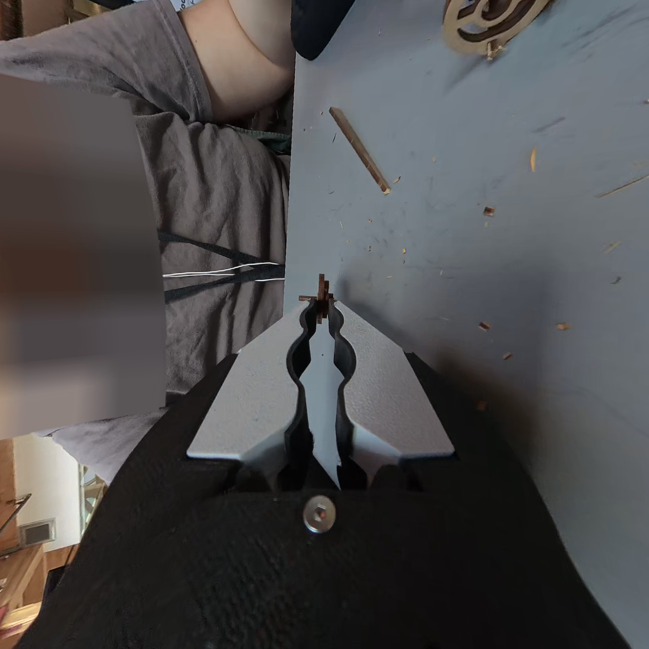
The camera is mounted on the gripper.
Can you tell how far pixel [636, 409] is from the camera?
6.5 cm
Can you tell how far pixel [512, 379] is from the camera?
8.9 cm
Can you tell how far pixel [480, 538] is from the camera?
4.7 cm
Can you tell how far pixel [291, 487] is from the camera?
19.6 cm
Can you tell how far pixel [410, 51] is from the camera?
13.2 cm
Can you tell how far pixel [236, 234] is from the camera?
31.9 cm
